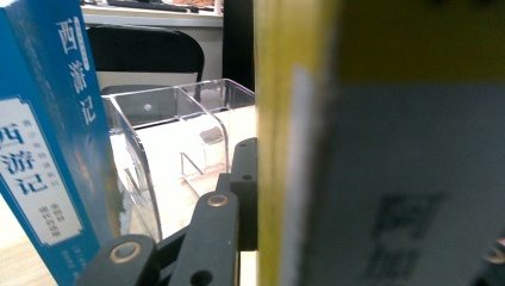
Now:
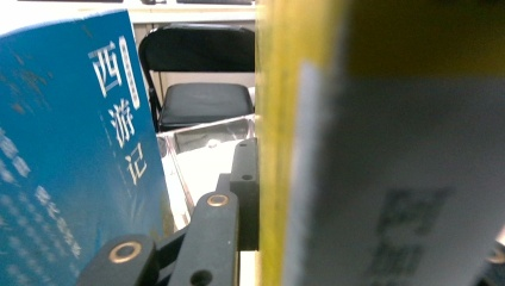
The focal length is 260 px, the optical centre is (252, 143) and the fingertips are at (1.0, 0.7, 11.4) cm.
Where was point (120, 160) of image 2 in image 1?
[77, 102]
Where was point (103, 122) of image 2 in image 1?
[66, 70]
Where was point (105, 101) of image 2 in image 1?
[66, 57]
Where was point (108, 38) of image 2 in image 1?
[68, 15]
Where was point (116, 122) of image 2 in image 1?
[73, 74]
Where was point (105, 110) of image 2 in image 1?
[66, 63]
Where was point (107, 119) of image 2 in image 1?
[68, 70]
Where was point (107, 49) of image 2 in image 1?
[67, 22]
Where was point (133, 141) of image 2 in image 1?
[85, 92]
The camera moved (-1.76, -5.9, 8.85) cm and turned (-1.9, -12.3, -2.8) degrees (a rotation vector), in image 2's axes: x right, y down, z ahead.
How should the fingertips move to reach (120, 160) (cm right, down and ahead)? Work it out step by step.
Match in image 1: (77, 102)
Lens distortion: small
Corrected for the turn = (77, 102) rotated by (1.9, 12.3, 2.8) degrees = (150, 92)
Parallax in y = 92 − 160 = -68 px
Pixels from centre = 92 − 143 = -51 px
Depth = (focal length × move down − pixels from centre × move ahead) / parallax = (260 × (-5.9) − (-51) × 8.85) / (-68) = (-1534 − (-451.35)) / (-68) = -1082.65 / (-68) = 15.9 cm
Right of the camera = (x − centre x) × depth / focal length = (120 − 252) × 15.9 / 260 = -8.1 cm
Down from the camera = (y − centre y) × depth / focal length = (160 − 143) × 15.9 / 260 = 1.0 cm
Offset = (right, down, depth) − fingertips = (-8.1, 1.0, 15.9) − (1.0, 0.7, 11.4) = (-9.1, 0.3, 4.5) cm
Is that point where the fingertips would close? no
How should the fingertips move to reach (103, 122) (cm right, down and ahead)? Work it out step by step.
Match in image 1: (66, 70)
Lens distortion: small
Corrected for the turn = (66, 70) rotated by (1.9, 12.3, 2.8) degrees = (142, 63)
Parallax in y = 63 − 122 = -59 px
Pixels from centre = 63 − 143 = -80 px
Depth = (focal length × move down − pixels from centre × move ahead) / parallax = (260 × (-5.9) − (-80) × 8.85) / (-59) = (-1534 − (-708)) / (-59) = -826 / (-59) = 14.0 cm
Right of the camera = (x − centre x) × depth / focal length = (103 − 252) × 14.0 / 260 = -8.0 cm
Down from the camera = (y − centre y) × depth / focal length = (122 − 143) × 14.0 / 260 = -1.1 cm
Offset = (right, down, depth) − fingertips = (-8.0, -1.1, 14.0) − (1.0, 0.7, 11.4) = (-9.0, -1.8, 2.6) cm
Is that point where the fingertips would close? no
